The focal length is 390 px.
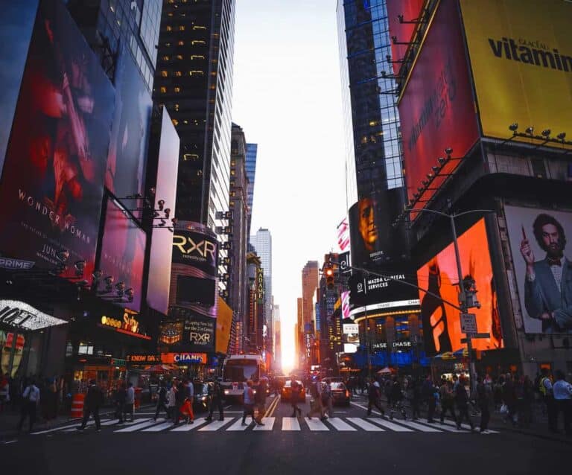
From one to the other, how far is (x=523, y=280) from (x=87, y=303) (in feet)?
105

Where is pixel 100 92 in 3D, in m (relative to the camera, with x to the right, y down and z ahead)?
(-13.68, -10.67, 28.55)

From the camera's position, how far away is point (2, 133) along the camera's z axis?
1798cm

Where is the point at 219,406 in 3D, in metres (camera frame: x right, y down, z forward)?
(-3.09, 7.83, 17.98)

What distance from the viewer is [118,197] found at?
32.7m

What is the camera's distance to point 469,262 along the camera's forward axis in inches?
1293

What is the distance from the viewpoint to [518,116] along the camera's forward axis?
30812 millimetres

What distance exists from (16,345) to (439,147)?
36.5m

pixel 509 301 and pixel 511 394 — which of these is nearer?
pixel 511 394

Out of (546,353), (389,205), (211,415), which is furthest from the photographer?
(389,205)

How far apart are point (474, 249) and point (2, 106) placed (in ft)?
107

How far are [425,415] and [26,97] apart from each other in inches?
1054

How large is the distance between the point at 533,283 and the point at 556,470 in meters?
24.8

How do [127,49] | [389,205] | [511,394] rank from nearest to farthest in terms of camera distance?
[511,394], [127,49], [389,205]

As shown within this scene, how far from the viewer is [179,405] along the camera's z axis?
1700 cm

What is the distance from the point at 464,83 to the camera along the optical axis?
3178 centimetres

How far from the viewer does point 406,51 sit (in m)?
47.8

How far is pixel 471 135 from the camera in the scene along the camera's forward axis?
31.0 metres

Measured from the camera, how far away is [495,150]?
3064 cm

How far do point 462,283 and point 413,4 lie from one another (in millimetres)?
38002

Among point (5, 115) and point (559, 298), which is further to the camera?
point (559, 298)

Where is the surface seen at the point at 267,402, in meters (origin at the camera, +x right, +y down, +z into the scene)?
(-1.50, 13.61, 31.97)

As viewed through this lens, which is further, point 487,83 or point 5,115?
point 487,83
